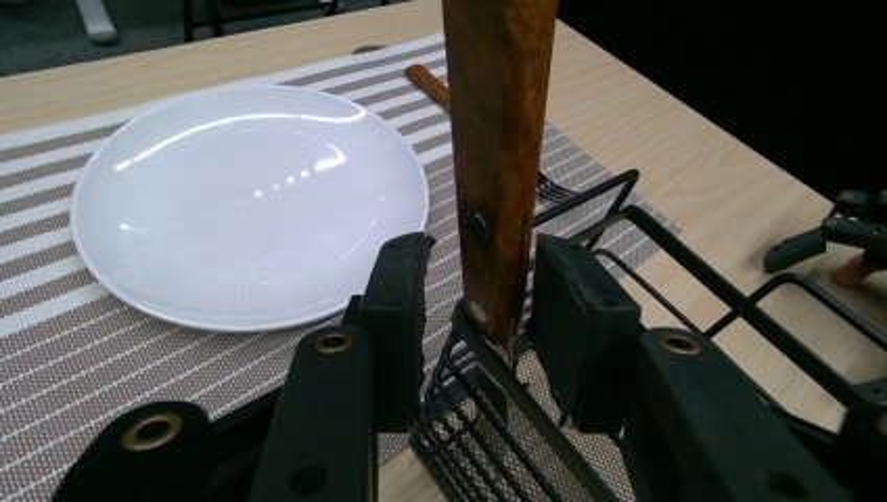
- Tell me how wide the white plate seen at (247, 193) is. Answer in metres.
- 0.195 metres
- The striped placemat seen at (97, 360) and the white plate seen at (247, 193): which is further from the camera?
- the white plate
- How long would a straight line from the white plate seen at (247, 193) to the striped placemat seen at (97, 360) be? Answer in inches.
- 4.8 inches
